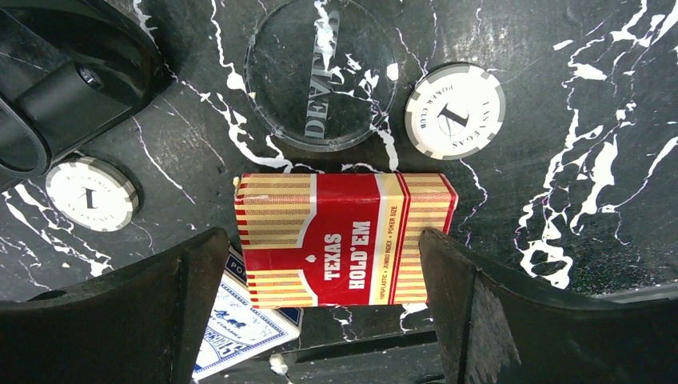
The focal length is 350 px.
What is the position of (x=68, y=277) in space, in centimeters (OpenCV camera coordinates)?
(-16.4, 4.9, 20.7)

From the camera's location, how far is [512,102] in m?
0.139

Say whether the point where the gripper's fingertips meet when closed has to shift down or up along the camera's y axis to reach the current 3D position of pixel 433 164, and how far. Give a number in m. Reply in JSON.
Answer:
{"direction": "up", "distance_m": 0.032}

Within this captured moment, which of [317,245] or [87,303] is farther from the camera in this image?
[317,245]

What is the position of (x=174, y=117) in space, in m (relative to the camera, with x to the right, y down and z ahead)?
(-0.071, -0.034, 0.148)

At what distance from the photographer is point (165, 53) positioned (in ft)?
0.438

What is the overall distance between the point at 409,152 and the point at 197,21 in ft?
0.323

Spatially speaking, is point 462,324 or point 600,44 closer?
point 462,324

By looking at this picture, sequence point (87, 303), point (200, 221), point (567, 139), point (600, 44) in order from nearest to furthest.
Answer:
point (87, 303), point (600, 44), point (567, 139), point (200, 221)

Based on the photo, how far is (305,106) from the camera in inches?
5.42

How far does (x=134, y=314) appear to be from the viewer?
8.2 centimetres

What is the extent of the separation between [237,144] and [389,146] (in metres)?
0.067

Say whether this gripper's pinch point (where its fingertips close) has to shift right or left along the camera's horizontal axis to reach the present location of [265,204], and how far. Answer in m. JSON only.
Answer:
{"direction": "left", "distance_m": 0.022}

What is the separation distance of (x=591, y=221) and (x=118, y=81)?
8.41 inches

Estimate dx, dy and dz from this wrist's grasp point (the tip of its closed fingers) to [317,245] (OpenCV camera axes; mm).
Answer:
(-2, 4, 3)

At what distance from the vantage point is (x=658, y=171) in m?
0.153

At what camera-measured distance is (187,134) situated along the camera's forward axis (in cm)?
15.2

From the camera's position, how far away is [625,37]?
0.407 ft

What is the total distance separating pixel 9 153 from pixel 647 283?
0.312 meters

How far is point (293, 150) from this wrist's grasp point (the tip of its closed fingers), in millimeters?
40

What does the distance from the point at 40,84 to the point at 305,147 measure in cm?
9.7

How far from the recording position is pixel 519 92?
13.6 centimetres

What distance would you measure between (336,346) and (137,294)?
0.625ft

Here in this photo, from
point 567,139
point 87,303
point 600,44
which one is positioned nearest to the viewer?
point 87,303

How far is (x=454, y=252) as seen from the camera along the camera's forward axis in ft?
0.359

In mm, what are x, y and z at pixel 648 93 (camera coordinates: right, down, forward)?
(121, -40, 134)

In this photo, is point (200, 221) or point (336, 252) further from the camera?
point (200, 221)
